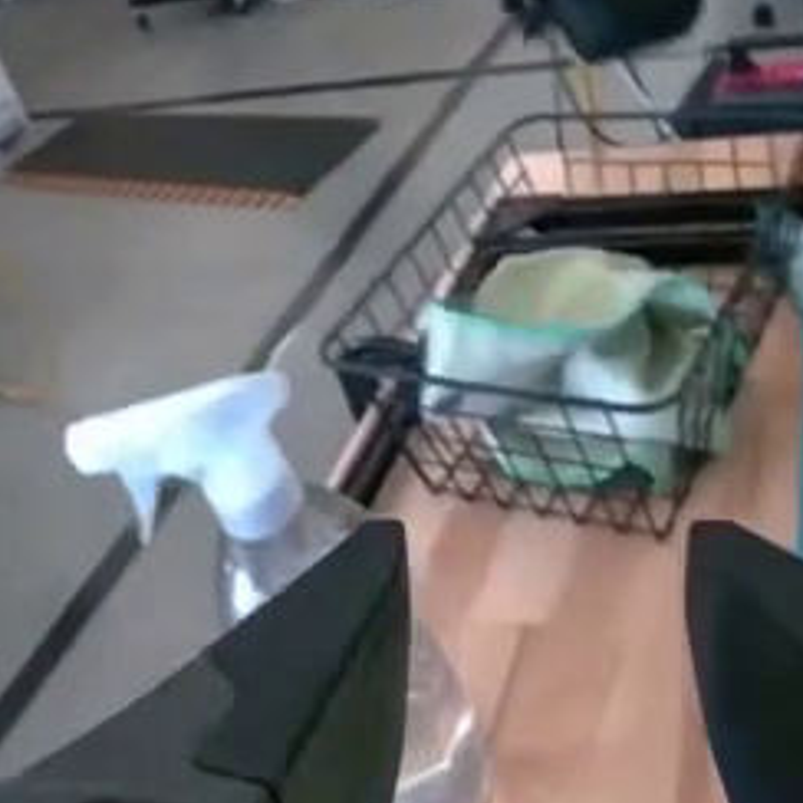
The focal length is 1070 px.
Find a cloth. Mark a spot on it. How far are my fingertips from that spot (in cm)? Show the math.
Where the fingertips would meet: pixel (552, 565), depth ~ 11.0 cm
Cloth: pixel (587, 324), depth ~ 59.0 cm
Ahead = object depth - fingertip depth = 59.0 - 11.0 = 48.0 cm
Right of the fingertips ~ 6.4 cm
Down from the fingertips ~ -4.9 cm
Straight-line distance = sqrt(ahead**2 + right**2 + down**2) = sqrt(48.0**2 + 6.4**2 + (-4.9)**2) = 48.7 cm
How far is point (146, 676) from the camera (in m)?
1.787
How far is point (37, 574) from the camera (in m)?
2.071
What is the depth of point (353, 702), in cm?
7.5
